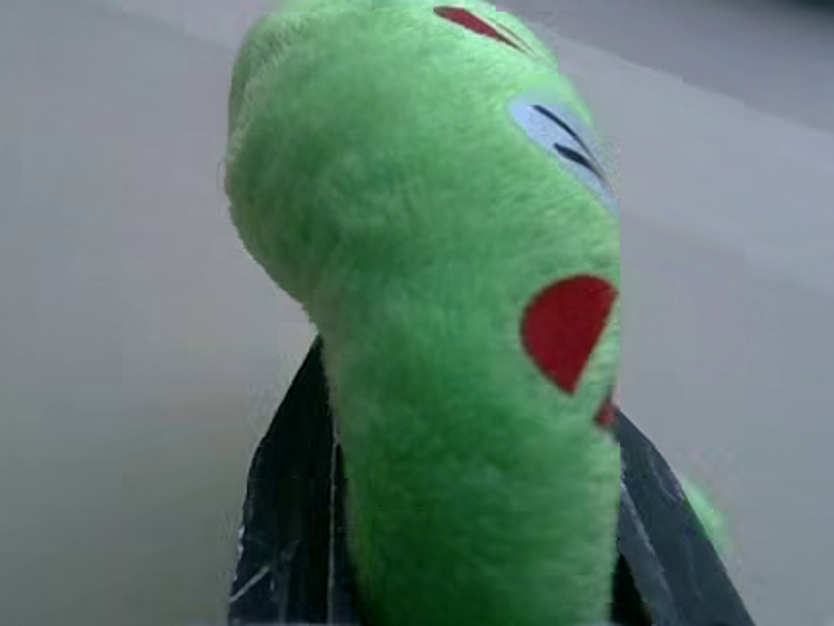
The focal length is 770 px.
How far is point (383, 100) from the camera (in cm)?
6.6
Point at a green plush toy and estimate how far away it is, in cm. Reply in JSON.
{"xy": [417, 181], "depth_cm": 6.1}
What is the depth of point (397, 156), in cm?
6.3
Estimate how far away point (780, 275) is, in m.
0.175
